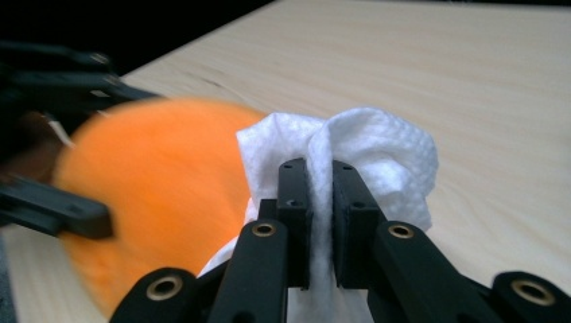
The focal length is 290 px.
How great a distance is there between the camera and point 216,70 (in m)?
0.424

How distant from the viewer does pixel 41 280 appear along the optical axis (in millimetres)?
212

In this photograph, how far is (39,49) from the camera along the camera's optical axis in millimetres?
160

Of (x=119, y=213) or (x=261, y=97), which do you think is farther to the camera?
(x=261, y=97)

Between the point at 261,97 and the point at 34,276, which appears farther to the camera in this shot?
the point at 261,97

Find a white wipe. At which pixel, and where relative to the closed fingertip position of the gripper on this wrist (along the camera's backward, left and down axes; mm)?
[377,152], offset (6, -25, -10)

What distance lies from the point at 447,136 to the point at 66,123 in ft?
0.884

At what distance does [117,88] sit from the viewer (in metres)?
0.158

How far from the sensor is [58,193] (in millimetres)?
118

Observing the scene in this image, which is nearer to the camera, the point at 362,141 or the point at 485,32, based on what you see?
the point at 362,141

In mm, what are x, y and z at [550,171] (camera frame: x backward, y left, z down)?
(-195, -178, 7)

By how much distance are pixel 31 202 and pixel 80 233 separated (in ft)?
0.068

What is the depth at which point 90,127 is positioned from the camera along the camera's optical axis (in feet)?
0.462

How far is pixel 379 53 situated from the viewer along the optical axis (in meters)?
0.368

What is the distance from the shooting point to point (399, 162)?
0.107m

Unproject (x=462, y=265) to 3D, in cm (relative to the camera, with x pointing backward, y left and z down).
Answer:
(-16.3, -9.9, 5.9)

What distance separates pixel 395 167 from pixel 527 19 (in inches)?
15.87
